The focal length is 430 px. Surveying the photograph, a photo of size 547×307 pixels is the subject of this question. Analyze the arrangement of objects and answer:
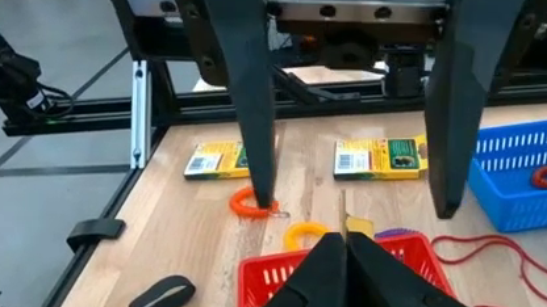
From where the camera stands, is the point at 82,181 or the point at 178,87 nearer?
the point at 178,87

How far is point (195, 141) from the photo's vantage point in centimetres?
62.7

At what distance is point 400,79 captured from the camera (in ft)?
1.941

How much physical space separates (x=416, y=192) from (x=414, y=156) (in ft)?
0.178

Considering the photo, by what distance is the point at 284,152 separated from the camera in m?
0.567

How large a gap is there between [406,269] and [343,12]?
10.8 cm

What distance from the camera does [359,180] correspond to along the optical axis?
0.496m

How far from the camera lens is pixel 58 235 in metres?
1.760

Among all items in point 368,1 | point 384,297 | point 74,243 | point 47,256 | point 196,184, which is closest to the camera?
point 384,297

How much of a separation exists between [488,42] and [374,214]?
33.4 cm

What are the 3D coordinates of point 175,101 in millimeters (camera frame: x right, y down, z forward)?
(-149, -79, 668)

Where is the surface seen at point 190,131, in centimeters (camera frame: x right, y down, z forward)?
(-12.5, -3.2, 65.2)

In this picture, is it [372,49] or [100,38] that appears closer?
[372,49]

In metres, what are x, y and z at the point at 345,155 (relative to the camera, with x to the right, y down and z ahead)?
(0.089, 0.003, 0.523)

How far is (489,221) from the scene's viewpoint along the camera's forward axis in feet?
1.345

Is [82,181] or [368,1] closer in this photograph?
[368,1]

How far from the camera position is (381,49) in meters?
0.189

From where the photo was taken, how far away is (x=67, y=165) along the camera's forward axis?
2.218 metres

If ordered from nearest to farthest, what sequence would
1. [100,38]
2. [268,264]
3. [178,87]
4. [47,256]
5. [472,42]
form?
[472,42], [268,264], [178,87], [47,256], [100,38]

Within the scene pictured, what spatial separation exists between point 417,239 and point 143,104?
423 millimetres

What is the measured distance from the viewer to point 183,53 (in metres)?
0.189

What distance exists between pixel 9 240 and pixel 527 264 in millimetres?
1943

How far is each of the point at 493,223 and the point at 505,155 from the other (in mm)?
98
